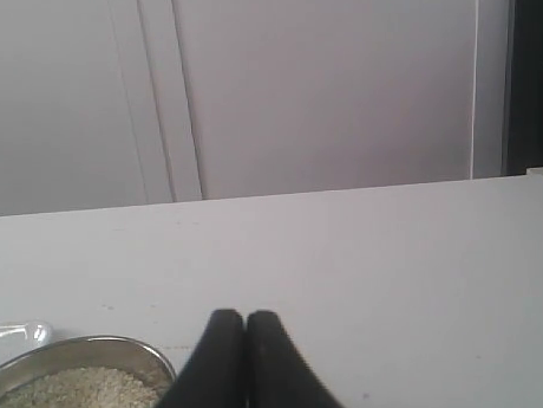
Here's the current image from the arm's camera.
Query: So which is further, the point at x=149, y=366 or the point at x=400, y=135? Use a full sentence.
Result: Of the point at x=149, y=366 and the point at x=400, y=135, the one farther from the camera is the point at x=400, y=135.
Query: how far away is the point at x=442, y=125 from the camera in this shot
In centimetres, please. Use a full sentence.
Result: The camera sees the point at x=442, y=125 at a depth of 111.0cm.
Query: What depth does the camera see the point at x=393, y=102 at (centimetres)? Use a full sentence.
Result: The point at x=393, y=102 appears at a camera distance of 109.6cm.
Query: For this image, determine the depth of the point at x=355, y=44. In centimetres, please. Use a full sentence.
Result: In this image, the depth of the point at x=355, y=44 is roughly 105.6cm.
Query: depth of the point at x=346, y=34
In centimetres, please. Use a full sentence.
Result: Relative to the camera, the point at x=346, y=34 sits at a depth of 105.0cm.
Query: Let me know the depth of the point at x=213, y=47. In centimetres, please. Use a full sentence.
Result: The camera sees the point at x=213, y=47 at a depth of 107.1cm.
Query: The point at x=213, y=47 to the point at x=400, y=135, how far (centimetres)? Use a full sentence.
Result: The point at x=400, y=135 lies at a distance from the point at x=213, y=47 of about 39.0cm.
